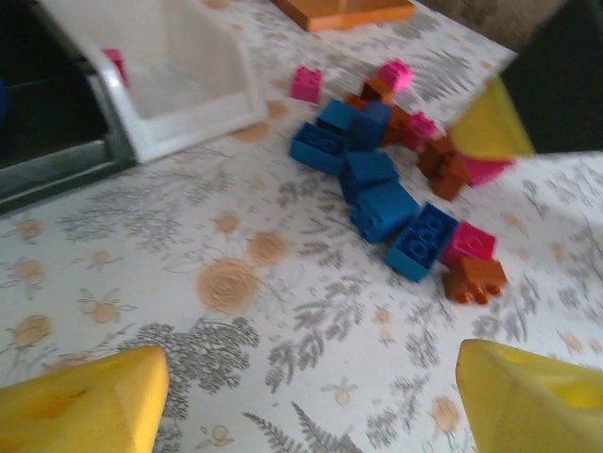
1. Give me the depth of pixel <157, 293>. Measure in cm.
24.2 cm
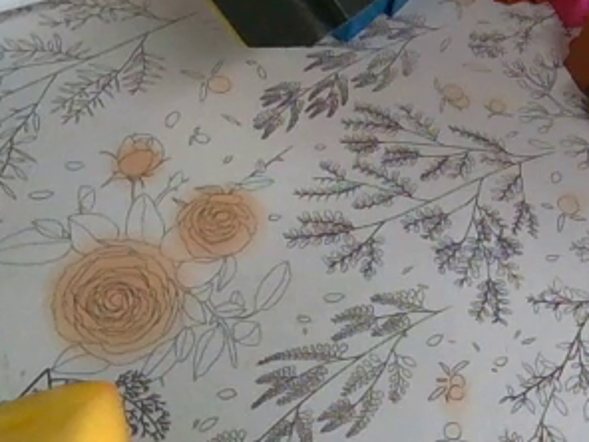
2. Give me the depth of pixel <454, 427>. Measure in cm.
24.9 cm
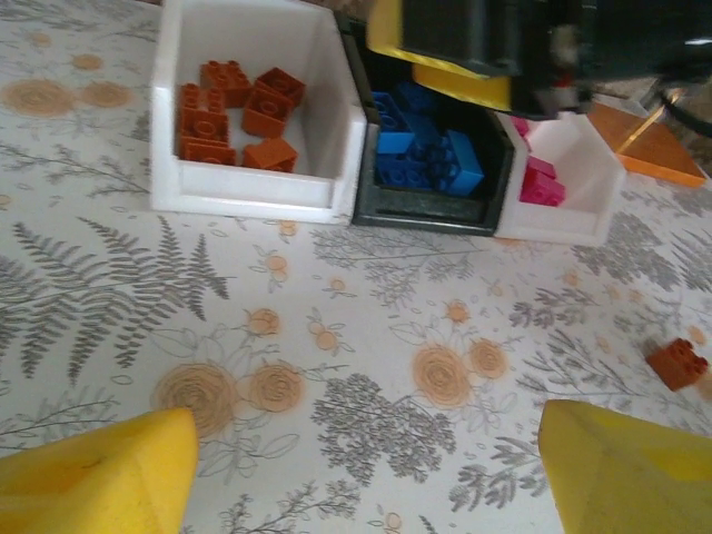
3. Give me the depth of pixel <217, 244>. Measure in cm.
27.5 cm
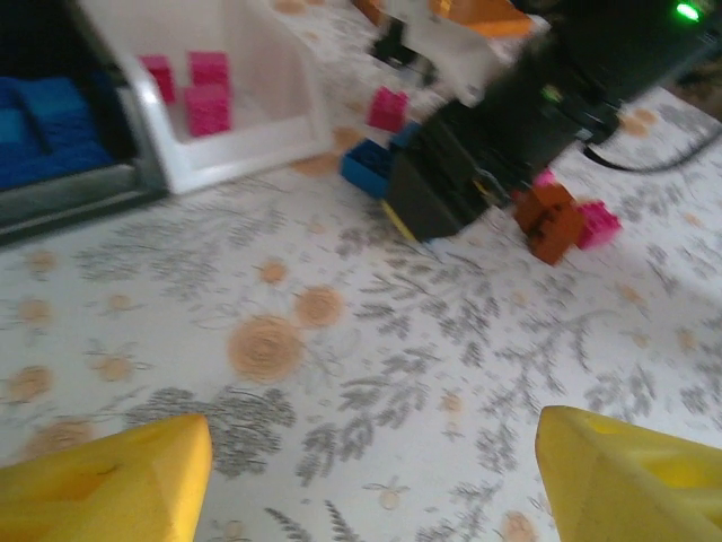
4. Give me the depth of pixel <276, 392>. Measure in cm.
23.7 cm
